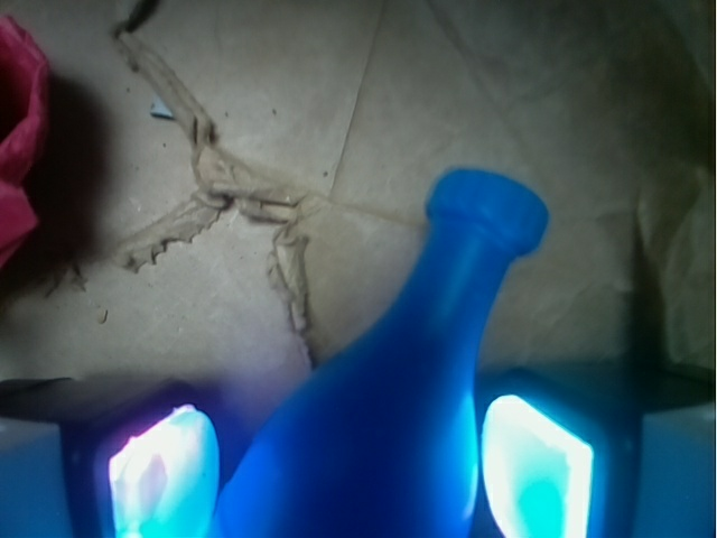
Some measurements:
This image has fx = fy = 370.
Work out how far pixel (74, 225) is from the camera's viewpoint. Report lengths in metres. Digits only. 0.067
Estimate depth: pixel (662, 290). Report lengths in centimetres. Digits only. 6.2
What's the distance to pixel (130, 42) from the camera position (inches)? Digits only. 2.6
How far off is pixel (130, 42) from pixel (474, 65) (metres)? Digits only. 0.067
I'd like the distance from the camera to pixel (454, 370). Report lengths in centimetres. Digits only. 6.6
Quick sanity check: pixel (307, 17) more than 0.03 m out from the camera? yes
